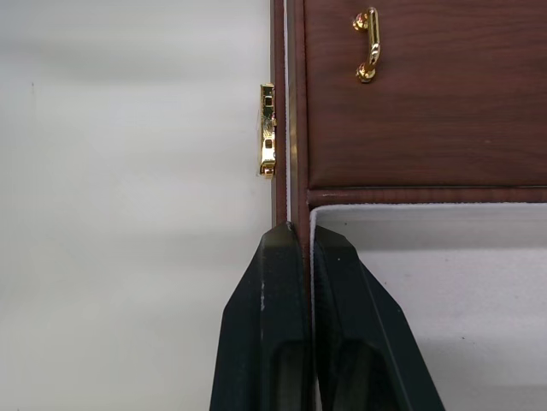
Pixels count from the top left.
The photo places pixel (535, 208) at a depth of 0.105 m.
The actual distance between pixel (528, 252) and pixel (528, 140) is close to 0.040 m.
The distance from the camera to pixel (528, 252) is 0.107 m.
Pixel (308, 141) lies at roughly 0.086 m from the camera.
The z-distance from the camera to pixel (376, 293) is 0.067 m.
